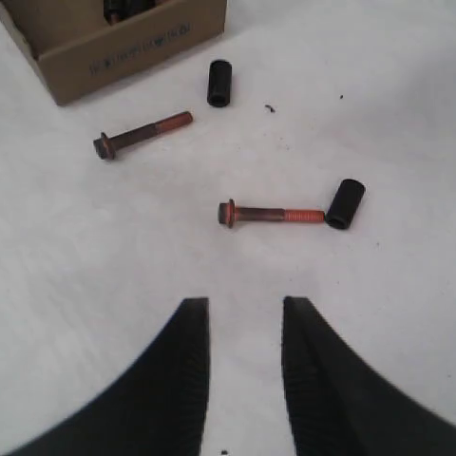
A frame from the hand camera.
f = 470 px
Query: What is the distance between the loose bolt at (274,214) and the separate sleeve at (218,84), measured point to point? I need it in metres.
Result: 0.109 metres.
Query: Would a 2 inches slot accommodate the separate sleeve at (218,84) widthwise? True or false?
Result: True.
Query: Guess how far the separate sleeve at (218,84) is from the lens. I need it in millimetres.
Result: 350 millimetres.
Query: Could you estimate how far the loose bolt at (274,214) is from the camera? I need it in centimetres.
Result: 31.6 centimetres.
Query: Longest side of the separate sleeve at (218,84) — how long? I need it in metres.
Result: 0.038 metres.
